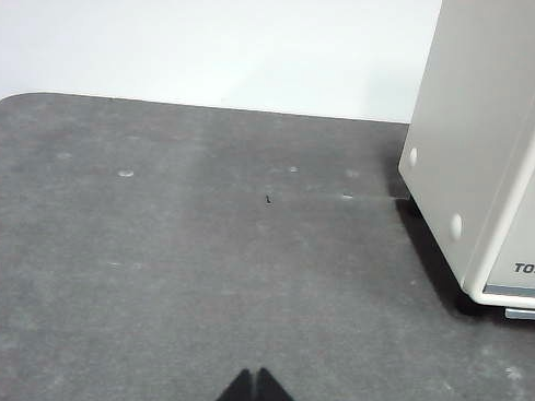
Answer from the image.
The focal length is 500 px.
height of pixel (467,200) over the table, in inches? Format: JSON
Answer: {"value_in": 3.0}
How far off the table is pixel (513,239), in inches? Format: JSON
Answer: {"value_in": 2.9}
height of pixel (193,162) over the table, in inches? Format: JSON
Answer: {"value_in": 0.0}
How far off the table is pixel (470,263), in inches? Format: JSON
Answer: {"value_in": 1.9}
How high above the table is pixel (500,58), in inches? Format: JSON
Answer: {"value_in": 6.3}
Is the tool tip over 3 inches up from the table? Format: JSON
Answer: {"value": true}
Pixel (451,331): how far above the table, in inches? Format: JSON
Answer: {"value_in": 0.0}
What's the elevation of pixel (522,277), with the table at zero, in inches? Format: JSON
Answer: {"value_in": 1.9}
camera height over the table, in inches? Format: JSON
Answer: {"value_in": 8.3}
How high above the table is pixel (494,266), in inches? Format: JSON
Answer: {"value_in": 2.1}
